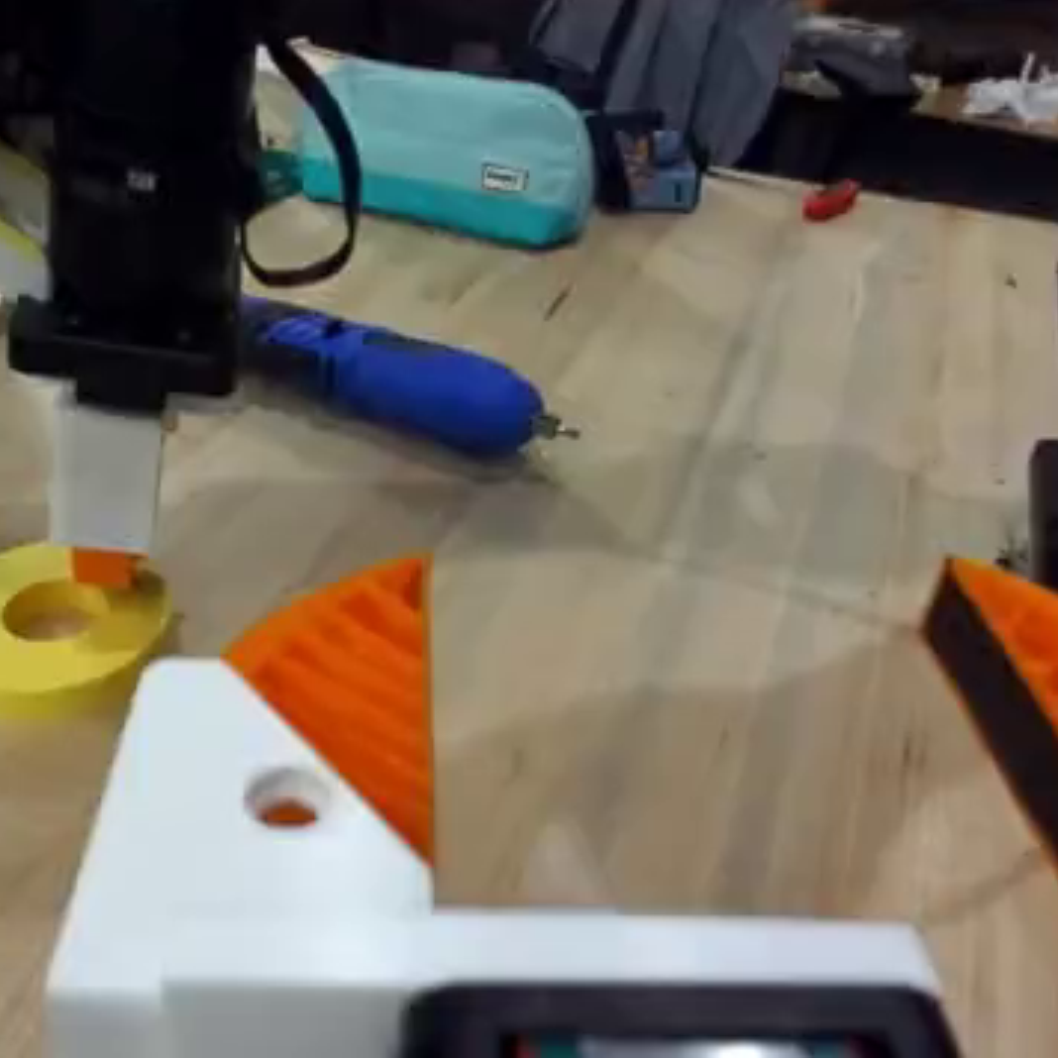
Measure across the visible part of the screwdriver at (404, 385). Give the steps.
Actual size ≈ 4.5 cm
Edges: (391, 426), (420, 339)
Apparent size = √((420 − 391)² + (426 − 339)²) = 92 px
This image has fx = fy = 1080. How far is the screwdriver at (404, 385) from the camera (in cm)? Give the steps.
Distance = focal length × actual size ÷ apparent size = 1080 × 4.5 ÷ 92 = 52.8 cm
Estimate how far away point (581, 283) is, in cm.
71.7
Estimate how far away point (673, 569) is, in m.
0.466
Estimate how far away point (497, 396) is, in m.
0.507
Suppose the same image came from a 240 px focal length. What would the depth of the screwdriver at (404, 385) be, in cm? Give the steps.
Distance = focal length × actual size ÷ apparent size = 240 × 4.5 ÷ 92 = 11.7 cm
